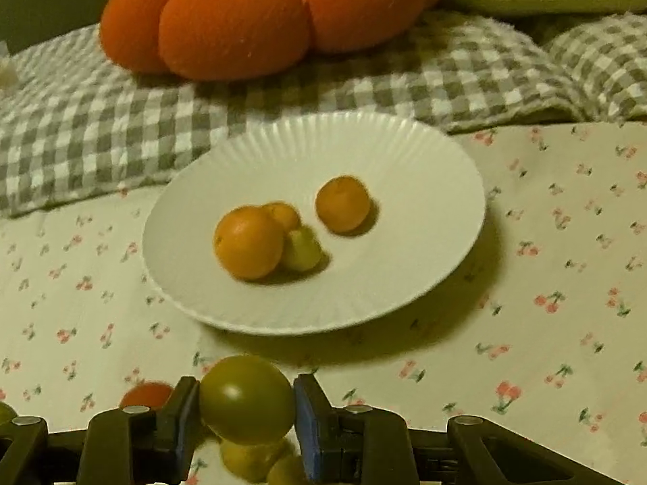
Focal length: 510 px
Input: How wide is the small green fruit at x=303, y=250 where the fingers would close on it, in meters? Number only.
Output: 0.025
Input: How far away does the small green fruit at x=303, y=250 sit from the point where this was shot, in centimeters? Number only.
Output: 29.4
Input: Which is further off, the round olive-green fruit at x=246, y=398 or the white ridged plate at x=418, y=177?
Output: white ridged plate
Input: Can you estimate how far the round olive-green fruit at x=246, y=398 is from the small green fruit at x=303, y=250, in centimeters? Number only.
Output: 17.2
